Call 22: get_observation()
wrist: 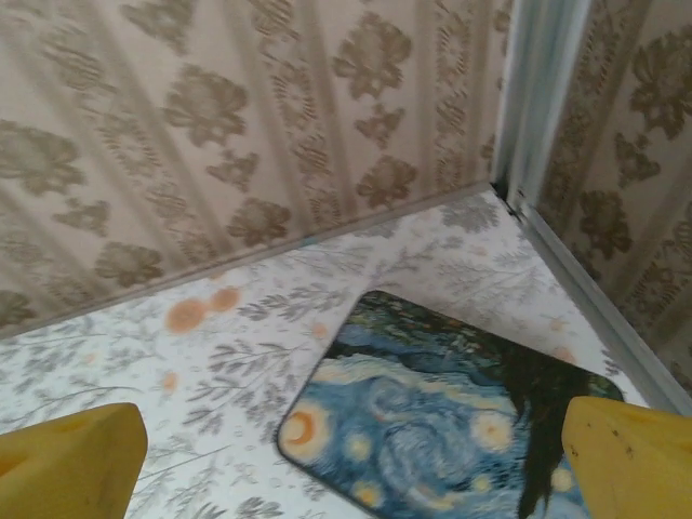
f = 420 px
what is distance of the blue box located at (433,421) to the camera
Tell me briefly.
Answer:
Close to 245 mm.
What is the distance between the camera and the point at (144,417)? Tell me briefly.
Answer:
Roughly 354 mm from the viewpoint.
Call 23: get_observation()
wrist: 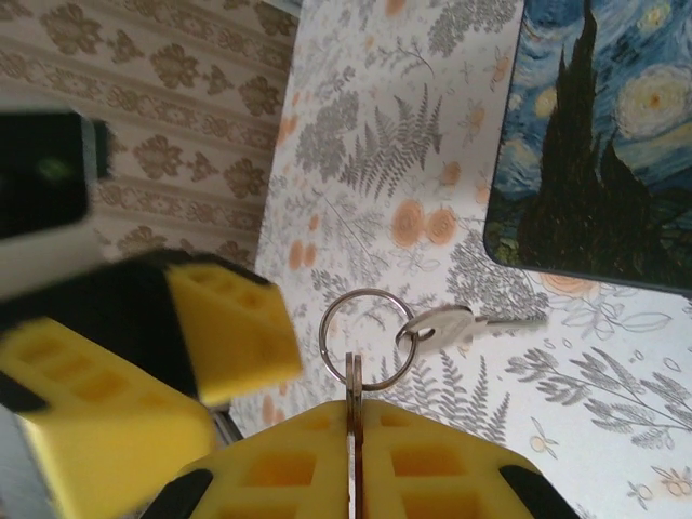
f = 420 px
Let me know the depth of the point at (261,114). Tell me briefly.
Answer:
Maybe 719 mm.
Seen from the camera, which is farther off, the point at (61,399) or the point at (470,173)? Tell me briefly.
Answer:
It would be the point at (470,173).
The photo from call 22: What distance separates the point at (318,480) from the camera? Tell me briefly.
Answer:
Roughly 235 mm from the viewpoint.
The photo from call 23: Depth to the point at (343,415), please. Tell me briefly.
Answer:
Estimated at 82 mm.
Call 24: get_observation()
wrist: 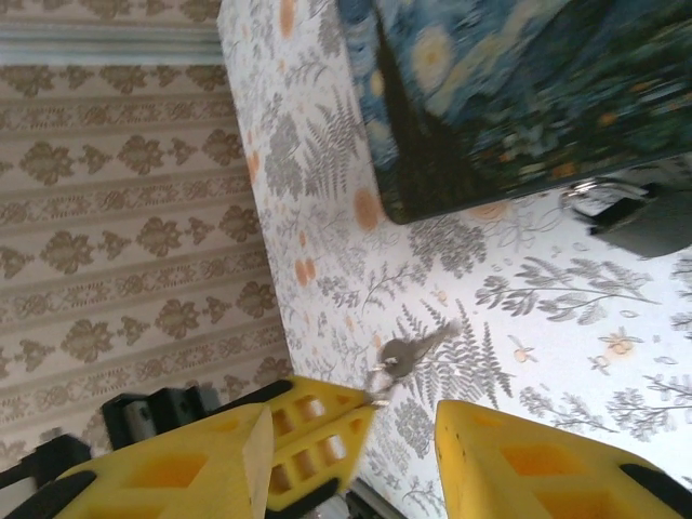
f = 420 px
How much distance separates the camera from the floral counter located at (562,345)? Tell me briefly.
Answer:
The floral counter located at (562,345) sits about 225 mm away.
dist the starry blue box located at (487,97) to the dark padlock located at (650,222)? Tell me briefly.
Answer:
Close to 75 mm.
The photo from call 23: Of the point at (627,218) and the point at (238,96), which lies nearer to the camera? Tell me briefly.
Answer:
It looks like the point at (627,218) is nearer.
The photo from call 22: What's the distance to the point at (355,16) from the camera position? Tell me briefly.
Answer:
315 mm, roughly.
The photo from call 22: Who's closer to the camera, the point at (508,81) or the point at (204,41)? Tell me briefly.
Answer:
The point at (204,41), by the look of it.
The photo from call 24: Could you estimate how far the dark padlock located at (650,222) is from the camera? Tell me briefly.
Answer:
Close to 151 mm.
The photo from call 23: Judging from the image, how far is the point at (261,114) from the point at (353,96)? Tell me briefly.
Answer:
Estimated: 305 mm.
